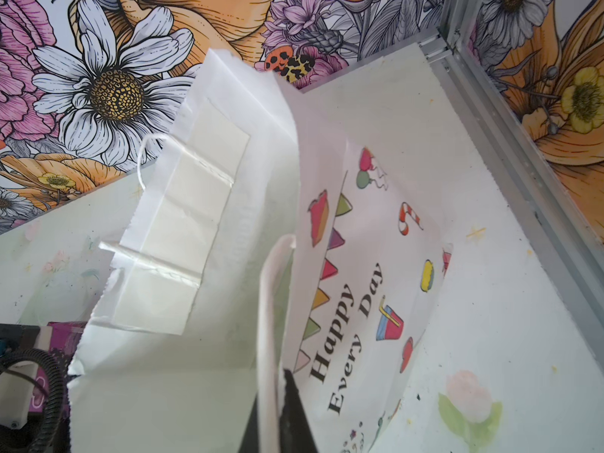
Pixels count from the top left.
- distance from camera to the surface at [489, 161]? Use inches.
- 14.6 in or so.
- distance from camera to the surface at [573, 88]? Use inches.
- 13.2 in or so.
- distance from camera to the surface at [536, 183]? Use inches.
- 15.3 in or so.
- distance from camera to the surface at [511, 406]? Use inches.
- 10.9 in or so.
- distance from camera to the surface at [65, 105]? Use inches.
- 16.0 in or so.
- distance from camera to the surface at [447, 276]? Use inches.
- 13.0 in or so.
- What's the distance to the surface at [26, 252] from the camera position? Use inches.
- About 21.4 in.
